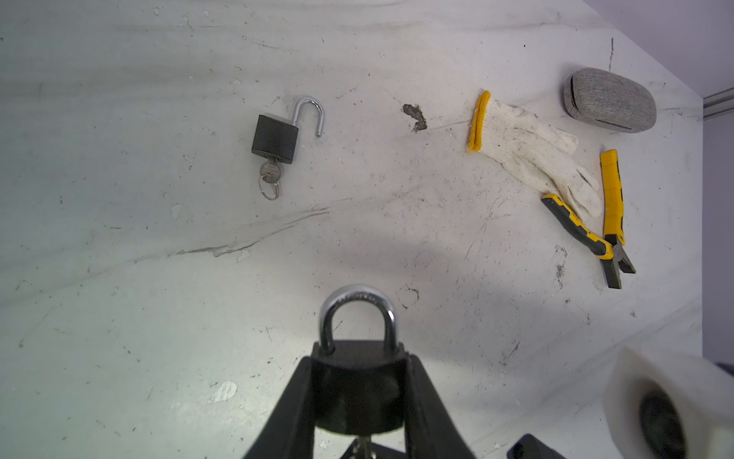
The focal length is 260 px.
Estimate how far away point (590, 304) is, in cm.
33.2
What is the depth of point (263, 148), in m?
0.202
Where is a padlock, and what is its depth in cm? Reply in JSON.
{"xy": [358, 381], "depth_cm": 7.9}
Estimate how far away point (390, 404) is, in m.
0.081
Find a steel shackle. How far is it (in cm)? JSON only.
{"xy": [358, 292], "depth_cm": 8.2}
